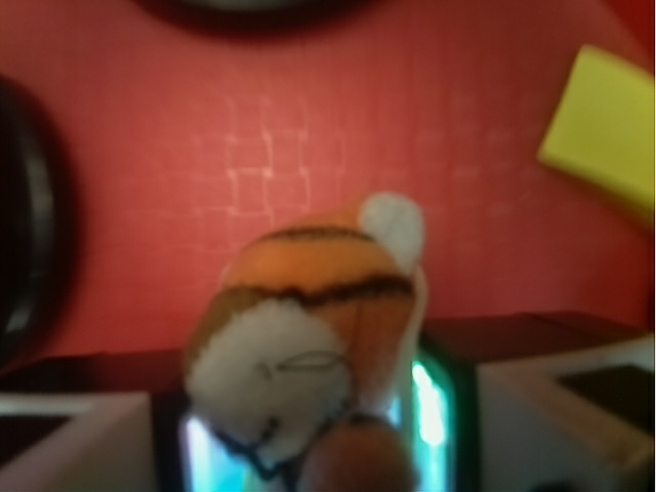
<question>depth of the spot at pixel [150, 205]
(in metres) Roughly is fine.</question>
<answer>0.08 metres</answer>
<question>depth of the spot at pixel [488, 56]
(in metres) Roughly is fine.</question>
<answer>0.07 metres</answer>
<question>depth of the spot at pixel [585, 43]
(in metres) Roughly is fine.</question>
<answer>0.07 metres</answer>
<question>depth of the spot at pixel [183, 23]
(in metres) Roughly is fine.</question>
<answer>0.08 metres</answer>
